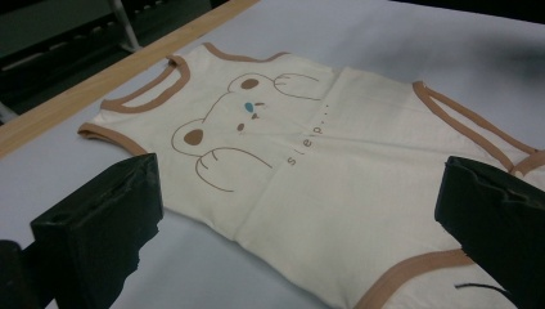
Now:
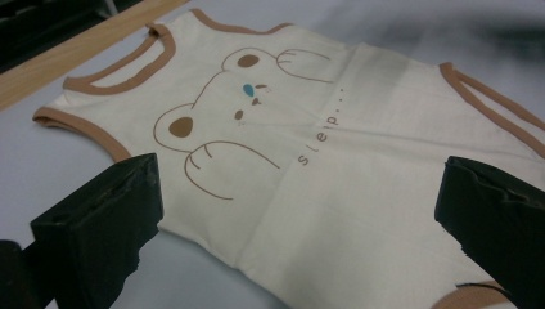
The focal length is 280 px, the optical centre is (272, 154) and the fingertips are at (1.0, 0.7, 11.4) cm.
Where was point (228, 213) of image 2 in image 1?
[229, 201]
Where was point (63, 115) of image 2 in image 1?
[101, 129]
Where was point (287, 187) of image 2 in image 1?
[277, 181]
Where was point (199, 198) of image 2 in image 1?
[207, 191]
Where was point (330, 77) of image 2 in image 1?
[318, 96]
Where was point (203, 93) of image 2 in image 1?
[212, 110]
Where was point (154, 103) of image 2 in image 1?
[172, 119]
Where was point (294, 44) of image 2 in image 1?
[289, 69]
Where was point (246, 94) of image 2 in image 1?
[246, 110]
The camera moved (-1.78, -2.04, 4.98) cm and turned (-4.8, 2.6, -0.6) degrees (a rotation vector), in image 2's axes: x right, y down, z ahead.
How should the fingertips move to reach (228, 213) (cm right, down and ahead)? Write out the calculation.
Match in image 1: (229, 201)
Lens distortion: small
Corrected for the turn = (229, 201) rotated by (4.8, -2.6, 0.6) degrees = (216, 177)
Shift in y = 177 - 213 = -36 px
Pixels from centre = 177 - 154 = 23 px
Depth = (focal length × move down - pixels from centre × move ahead) / shift = (280 × (-2.04) - 23 × 4.98) / (-36) = (-571.2 - 114.54) / (-36) = -685.74 / (-36) = 19.0 cm
Right of the camera = (x - centre x) × depth / focal length = (228 - 272) × 19.0 / 280 = -3.0 cm
Down from the camera = (y - centre y) × depth / focal length = (213 - 154) × 19.0 / 280 = 4.0 cm
From the fingertips = (right, down, depth) - fingertips = (-3.0, 4.0, 19.0) - (1.0, 0.7, 11.4) = (-4.0, 3.3, 7.6) cm
Is that point where the fingertips would close? no
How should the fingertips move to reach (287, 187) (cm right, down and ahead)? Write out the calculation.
Match in image 1: (277, 181)
Lens distortion: small
Corrected for the turn = (277, 181) rotated by (4.8, -2.6, 0.6) degrees = (264, 157)
Shift in y = 157 - 187 = -30 px
Pixels from centre = 157 - 154 = 3 px
Depth = (focal length × move down - pixels from centre × move ahead) / shift = (280 × (-2.04) - 3 × 4.98) / (-30) = (-571.2 - 14.94) / (-30) = -586.14 / (-30) = 19.5 cm
Right of the camera = (x - centre x) × depth / focal length = (287 - 272) × 19.5 / 280 = 1.0 cm
Down from the camera = (y - centre y) × depth / focal length = (187 - 154) × 19.5 / 280 = 2.3 cm
From the fingertips = (right, down, depth) - fingertips = (1.0, 2.3, 19.5) - (1.0, 0.7, 11.4) = (0.0, 1.6, 8.1) cm
Is that point where the fingertips would close? no
